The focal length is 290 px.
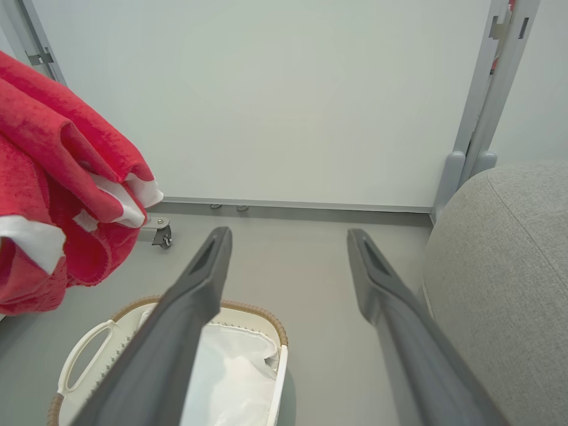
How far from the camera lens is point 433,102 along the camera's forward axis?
613 mm

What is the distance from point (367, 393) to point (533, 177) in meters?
0.409

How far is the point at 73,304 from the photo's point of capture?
679 millimetres

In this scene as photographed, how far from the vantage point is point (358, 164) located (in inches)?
28.40

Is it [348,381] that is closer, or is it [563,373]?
[563,373]

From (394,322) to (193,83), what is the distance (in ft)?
2.366

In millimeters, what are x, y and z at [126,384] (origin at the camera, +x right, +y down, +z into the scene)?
(-30, 33, 55)

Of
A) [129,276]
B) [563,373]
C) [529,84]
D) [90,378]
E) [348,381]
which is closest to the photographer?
[563,373]

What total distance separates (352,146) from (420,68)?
208mm

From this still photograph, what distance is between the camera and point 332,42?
1.894 ft

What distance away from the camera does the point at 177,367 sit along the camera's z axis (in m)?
0.063

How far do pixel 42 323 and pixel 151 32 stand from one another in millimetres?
700

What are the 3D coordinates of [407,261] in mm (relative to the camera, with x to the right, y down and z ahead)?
(302, 120, 717)

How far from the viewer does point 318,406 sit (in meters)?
0.476

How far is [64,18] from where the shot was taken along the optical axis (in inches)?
24.33

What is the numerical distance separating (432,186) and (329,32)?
431 millimetres

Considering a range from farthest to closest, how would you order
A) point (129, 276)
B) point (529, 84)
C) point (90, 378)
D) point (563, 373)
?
point (129, 276) > point (529, 84) > point (90, 378) > point (563, 373)

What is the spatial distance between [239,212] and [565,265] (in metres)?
0.783

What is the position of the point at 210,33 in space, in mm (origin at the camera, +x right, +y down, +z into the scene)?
(-154, -377, 599)

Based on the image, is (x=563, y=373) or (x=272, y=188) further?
(x=272, y=188)

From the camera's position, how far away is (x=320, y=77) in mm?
619

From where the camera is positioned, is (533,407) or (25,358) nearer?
(533,407)

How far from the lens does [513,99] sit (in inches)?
23.01
